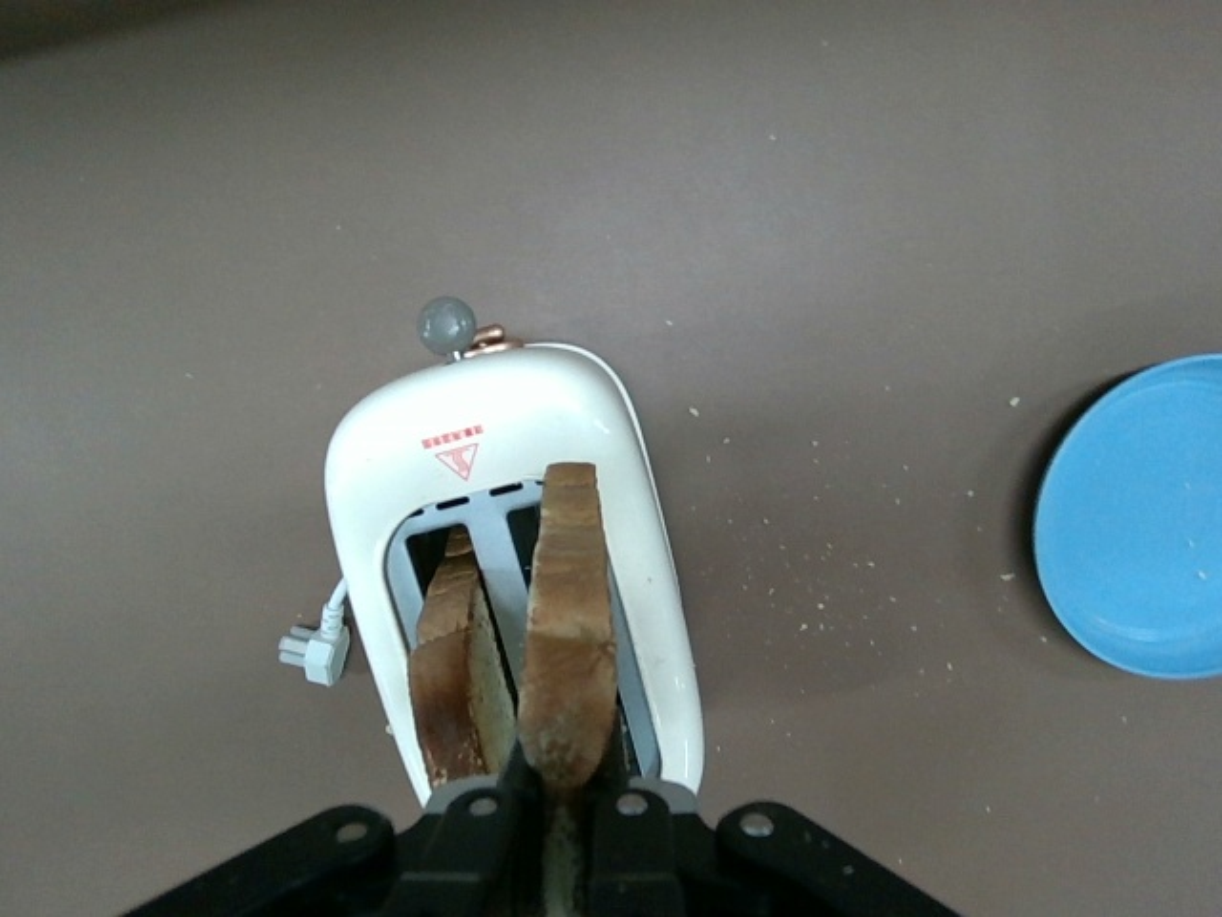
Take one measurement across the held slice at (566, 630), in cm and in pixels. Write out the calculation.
Real size ≈ 1.7 cm
Edges: (527, 630), (613, 630)
Size in the image = 613 - 527 = 86 px
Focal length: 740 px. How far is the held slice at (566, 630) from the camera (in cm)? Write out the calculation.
Depth = focal length * real size / size in the image = 740 * 1.7 / 86 = 14.6 cm
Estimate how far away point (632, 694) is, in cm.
30.5
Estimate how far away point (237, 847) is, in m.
0.487
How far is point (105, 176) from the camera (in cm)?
41.9
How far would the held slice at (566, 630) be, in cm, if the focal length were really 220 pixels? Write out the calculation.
Depth = focal length * real size / size in the image = 220 * 1.7 / 86 = 4.3 cm
